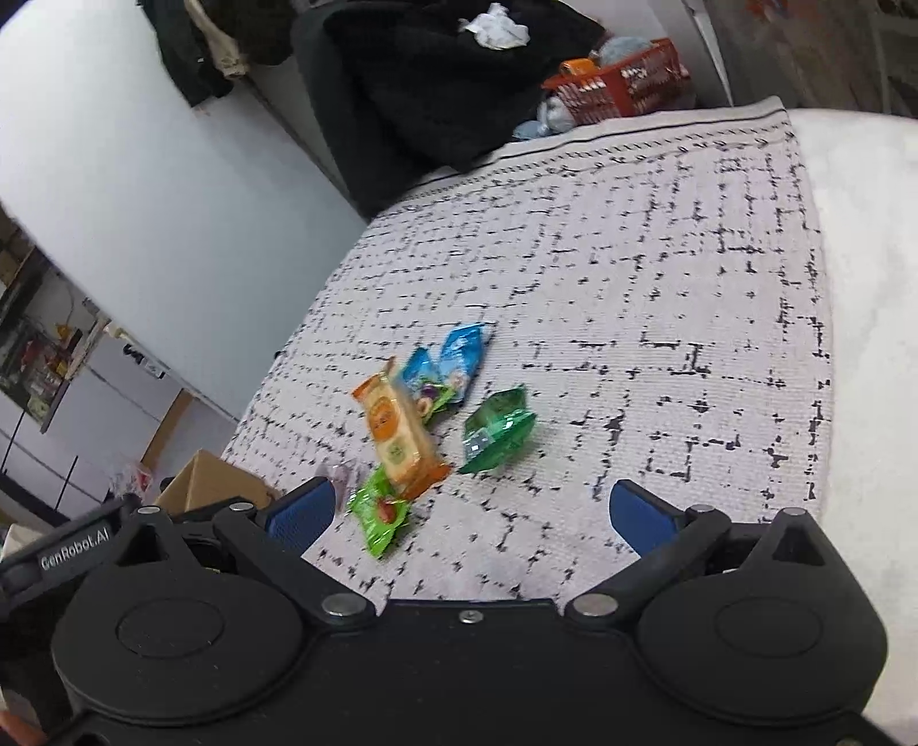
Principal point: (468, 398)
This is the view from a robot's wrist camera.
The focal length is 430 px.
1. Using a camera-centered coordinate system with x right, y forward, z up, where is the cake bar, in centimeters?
(-5.0, 28.7, -3.6)
